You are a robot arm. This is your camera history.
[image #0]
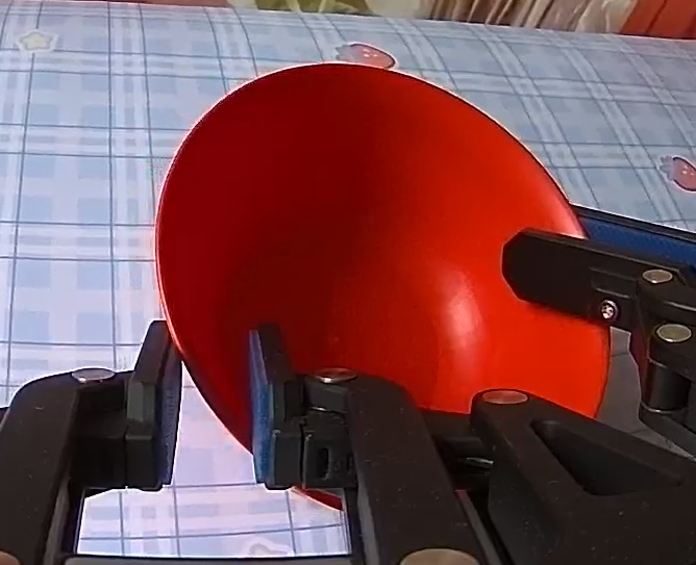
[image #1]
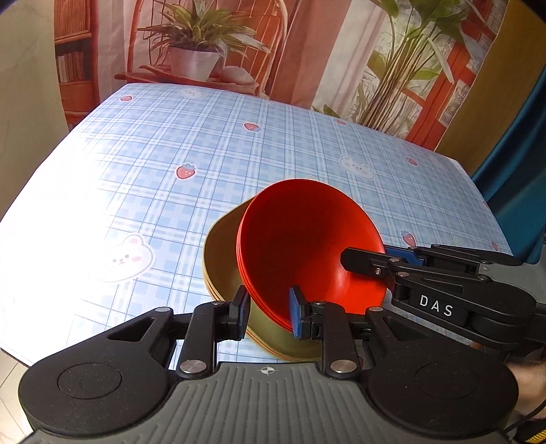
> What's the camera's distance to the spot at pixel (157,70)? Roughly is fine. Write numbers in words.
Five hundred fourteen millimetres.
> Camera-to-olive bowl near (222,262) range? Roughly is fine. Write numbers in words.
Two hundred thirteen millimetres.
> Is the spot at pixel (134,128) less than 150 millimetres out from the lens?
No.
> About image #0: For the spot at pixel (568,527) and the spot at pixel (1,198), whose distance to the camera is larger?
The spot at pixel (1,198).
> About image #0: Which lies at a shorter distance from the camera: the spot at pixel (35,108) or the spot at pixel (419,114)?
The spot at pixel (419,114).
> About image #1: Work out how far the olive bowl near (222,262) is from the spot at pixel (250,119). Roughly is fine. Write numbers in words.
Two hundred eighty-seven millimetres.
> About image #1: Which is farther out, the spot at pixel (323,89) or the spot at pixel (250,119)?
The spot at pixel (323,89).
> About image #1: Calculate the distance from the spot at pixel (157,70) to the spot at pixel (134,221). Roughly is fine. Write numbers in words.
Five hundred six millimetres.
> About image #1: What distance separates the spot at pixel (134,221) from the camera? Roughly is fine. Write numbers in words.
Two hundred thirty-five millimetres.
